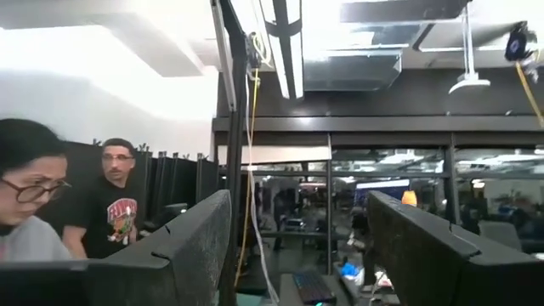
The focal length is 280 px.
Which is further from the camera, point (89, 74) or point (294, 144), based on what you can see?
point (294, 144)

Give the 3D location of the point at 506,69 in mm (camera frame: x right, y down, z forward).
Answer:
(2949, -1076, 3503)

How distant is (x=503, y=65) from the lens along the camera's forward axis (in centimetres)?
351.1

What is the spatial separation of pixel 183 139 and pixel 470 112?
361.2cm

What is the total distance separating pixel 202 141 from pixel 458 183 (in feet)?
10.927

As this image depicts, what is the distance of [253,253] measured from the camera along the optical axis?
3528mm

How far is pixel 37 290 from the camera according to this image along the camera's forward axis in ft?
0.114

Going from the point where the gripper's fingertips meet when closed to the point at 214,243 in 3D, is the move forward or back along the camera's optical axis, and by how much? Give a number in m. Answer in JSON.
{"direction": "back", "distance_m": 0.026}

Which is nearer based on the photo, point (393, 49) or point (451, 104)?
point (393, 49)

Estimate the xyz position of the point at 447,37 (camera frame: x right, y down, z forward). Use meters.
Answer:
(1.940, -1.311, 3.103)

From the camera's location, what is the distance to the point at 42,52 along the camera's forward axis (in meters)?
2.643

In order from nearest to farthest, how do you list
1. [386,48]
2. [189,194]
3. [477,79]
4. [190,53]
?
1. [477,79]
2. [386,48]
3. [189,194]
4. [190,53]

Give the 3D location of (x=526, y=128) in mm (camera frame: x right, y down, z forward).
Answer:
(3109, -298, 3391)

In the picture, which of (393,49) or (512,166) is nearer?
(393,49)

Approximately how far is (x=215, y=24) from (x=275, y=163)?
301.9cm

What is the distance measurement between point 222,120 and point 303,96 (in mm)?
1126

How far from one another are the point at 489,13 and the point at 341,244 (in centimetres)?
295.2

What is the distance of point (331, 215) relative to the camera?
11.542 feet

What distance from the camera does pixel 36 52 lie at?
2.646 m

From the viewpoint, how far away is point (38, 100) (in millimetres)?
2546

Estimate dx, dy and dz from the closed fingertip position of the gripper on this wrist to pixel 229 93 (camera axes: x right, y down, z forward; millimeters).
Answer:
(-150, -188, 682)

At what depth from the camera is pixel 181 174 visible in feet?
9.362

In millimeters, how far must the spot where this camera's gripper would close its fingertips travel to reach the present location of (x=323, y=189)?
3577

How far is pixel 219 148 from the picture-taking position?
11.864ft

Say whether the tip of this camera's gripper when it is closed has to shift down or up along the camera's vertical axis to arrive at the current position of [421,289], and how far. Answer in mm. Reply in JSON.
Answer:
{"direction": "down", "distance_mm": 18}

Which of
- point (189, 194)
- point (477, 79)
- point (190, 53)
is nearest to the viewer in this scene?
point (477, 79)

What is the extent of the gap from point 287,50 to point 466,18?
5.269ft
